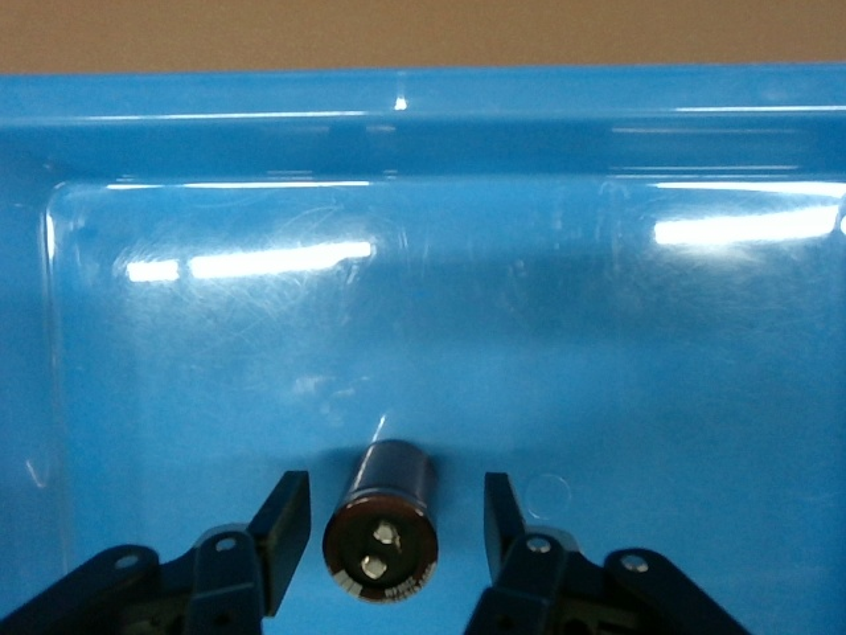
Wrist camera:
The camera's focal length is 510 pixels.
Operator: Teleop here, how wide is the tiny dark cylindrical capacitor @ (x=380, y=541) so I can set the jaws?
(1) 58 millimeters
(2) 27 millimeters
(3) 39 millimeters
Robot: 2
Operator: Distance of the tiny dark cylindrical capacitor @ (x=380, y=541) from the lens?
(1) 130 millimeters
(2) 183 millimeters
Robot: 1
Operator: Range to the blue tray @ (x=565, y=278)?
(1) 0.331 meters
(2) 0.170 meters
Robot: 2
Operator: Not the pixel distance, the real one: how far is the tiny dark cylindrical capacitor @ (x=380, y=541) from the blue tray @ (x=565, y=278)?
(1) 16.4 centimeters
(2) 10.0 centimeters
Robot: 2
